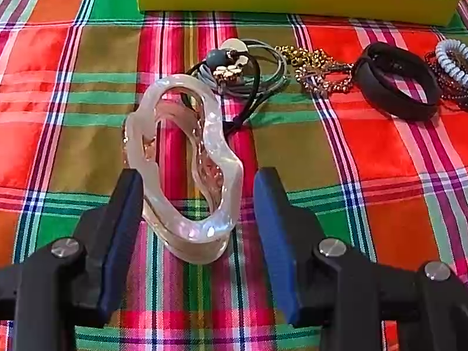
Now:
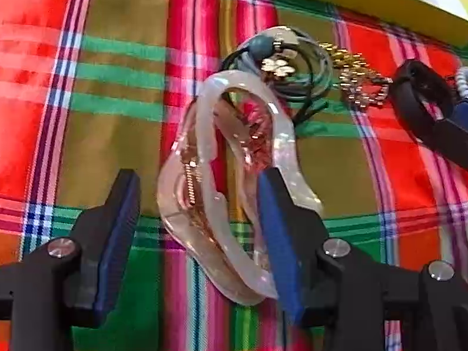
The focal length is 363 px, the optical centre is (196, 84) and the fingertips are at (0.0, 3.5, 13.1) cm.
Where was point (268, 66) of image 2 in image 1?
[219, 71]
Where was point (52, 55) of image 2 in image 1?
[50, 89]
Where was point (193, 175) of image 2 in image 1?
[151, 163]
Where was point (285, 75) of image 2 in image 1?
[234, 76]
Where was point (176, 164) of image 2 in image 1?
[141, 157]
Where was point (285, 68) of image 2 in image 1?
[233, 70]
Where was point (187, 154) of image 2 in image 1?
[147, 149]
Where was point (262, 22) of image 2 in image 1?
[222, 39]
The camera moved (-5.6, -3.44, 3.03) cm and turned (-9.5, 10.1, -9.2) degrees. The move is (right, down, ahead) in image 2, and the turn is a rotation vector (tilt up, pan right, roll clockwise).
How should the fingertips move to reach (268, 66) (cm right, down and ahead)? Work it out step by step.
Same point in image 1: (219, 71)
Lens distortion: small
With the camera's turn undone = (219, 71) rotated by (9.5, -10.1, 9.2) degrees = (162, 9)
Parallax in x = 162 − 268 = -106 px
Pixels from centre = 162 − 196 = -34 px
Depth = (focal length × move right − pixels from centre × move ahead) ÷ parallax = (363 × (-5.6) − (-34) × 3.03) ÷ (-106) = (-2032.8 − (-103.02)) ÷ (-106) = -1929.78 ÷ (-106) = 18.2 cm
Right of the camera = (x − centre x) × depth ÷ focal length = (268 − 196) × 18.2 ÷ 363 = 3.6 cm
Down from the camera = (y − centre y) × depth ÷ focal length = (66 − 84) × 18.2 ÷ 363 = -0.9 cm
From the fingertips = (right, down, depth) − fingertips = (3.6, -0.9, 18.2) − (0.0, 3.5, 13.1) = (3.6, -4.4, 5.1) cm
Would closing now pinch that exact spot? no
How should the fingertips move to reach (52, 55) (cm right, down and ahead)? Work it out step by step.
Same point in image 1: (50, 89)
Lens distortion: small
With the camera's turn undone = (50, 89) rotated by (9.5, -10.1, 9.2) degrees = (-28, -6)
Parallax in x = -28 − 52 = -80 px
Pixels from centre = -28 − 196 = -224 px
Depth = (focal length × move right − pixels from centre × move ahead) ÷ parallax = (363 × (-5.6) − (-224) × 3.03) ÷ (-80) = (-2032.8 − (-678.72)) ÷ (-80) = -1354.08 ÷ (-80) = 16.9 cm
Right of the camera ≈ -7.2 cm
Down from the camera ≈ -1.5 cm
From the fingertips = (right, down, depth) − fingertips = (-7.2, -1.5, 16.9) − (0.0, 3.5, 13.1) = (-7.2, -5.0, 3.8) cm
Would closing now pinch that exact spot? no
